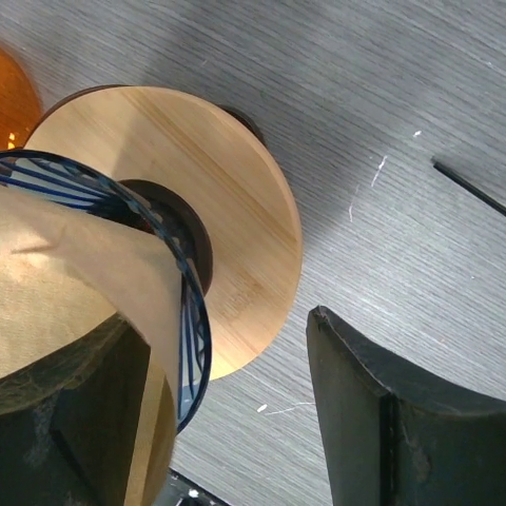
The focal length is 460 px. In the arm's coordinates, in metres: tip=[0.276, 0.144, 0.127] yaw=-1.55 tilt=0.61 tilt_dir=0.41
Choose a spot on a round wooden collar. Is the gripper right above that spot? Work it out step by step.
Round wooden collar: pixel (148, 134)
Going straight down, the gripper lands at: (244, 287)
Gap right in the picture ≈ -0.033 m
Gap up in the picture ≈ 0.056 m
Picture right, in the arm's axes = (cos(yaw), sin(yaw)) = (cos(-1.55), sin(-1.55)) = (0.021, -1.000)
Picture up, in the arm's axes = (-sin(yaw), cos(yaw)) = (1.000, 0.021)
Move = gap right × picture right + gap up × picture up = -0.033 × (0.021, -1.000) + 0.056 × (1.000, 0.021) = (0.055, 0.034) m
New position = tip + move = (0.276, 0.144) + (0.055, 0.034) = (0.331, 0.178) m
Length of the move = √(0.055² + 0.034²) = 0.065 m
Lined up (within 0.02 m)? 0.065 ≥ 0.02, so no
